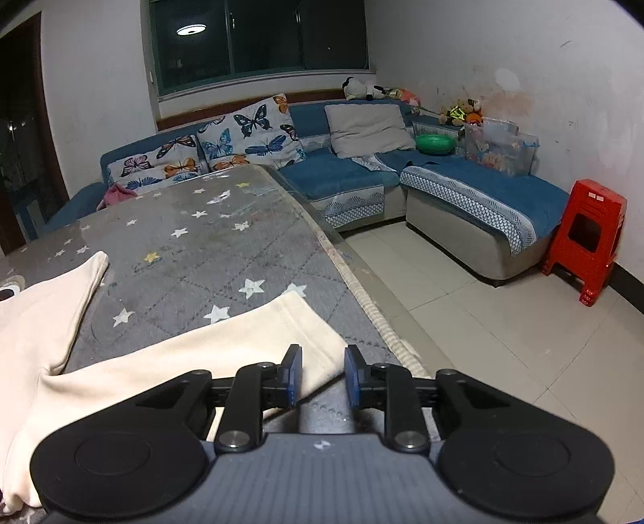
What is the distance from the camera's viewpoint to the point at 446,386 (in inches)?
3.01

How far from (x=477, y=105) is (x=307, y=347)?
84.11 inches

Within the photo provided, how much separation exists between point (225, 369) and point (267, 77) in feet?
8.55

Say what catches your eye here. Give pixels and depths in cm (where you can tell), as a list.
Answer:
- red stool (588, 238)
- blue sofa (463, 181): 127.6 cm
- cuff (306, 335): 17.3 cm

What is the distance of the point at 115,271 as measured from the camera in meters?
0.29

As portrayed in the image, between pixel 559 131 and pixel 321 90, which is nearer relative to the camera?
pixel 559 131

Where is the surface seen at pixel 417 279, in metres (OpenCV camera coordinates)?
(0.420, 0.002, 1.279)

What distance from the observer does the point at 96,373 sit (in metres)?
0.17

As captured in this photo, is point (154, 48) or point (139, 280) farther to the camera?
point (154, 48)

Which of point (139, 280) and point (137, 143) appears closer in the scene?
point (139, 280)

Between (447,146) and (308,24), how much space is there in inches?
72.64

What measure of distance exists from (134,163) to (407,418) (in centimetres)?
195.2

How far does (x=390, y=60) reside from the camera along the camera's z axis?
217.2 centimetres

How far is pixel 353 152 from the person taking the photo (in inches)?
71.99

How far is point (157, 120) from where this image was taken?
1.65m

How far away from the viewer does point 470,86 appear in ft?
5.17

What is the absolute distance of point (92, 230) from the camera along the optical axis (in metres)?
0.42

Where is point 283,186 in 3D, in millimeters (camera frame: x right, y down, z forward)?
(-60, -145, 454)
